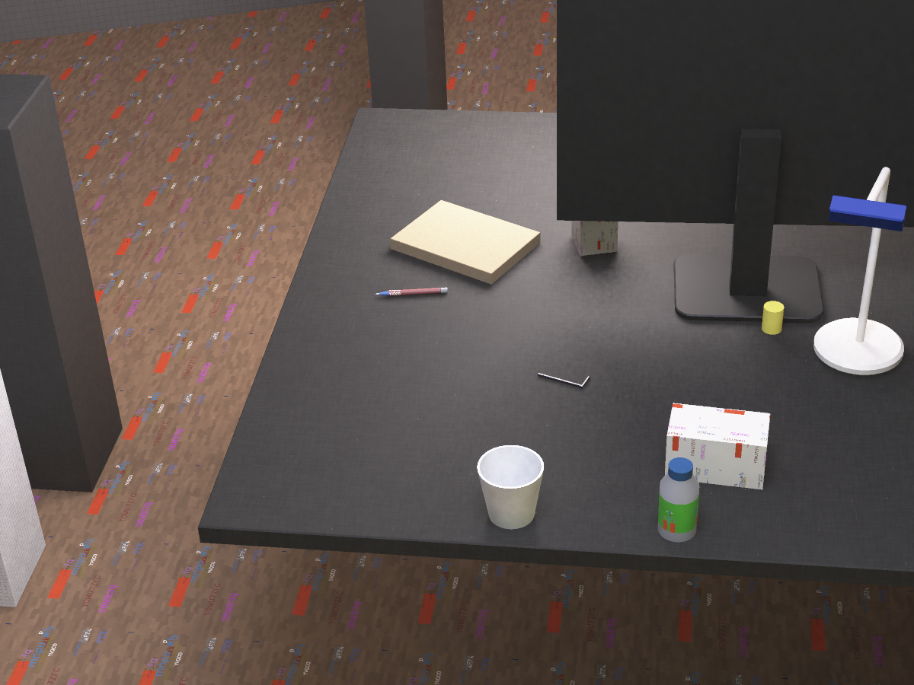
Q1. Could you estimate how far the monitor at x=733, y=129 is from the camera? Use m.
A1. approx. 2.26 m

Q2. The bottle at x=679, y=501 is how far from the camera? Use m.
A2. approx. 1.94 m

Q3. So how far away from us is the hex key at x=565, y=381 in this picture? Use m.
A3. approx. 2.24 m

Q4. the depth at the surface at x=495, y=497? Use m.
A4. approx. 1.97 m

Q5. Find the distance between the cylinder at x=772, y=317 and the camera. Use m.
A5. approx. 2.31 m

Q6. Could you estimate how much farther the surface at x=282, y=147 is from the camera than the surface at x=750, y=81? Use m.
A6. approx. 2.11 m

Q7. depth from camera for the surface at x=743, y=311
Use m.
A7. approx. 2.36 m

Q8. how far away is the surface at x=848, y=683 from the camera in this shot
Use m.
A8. approx. 2.70 m

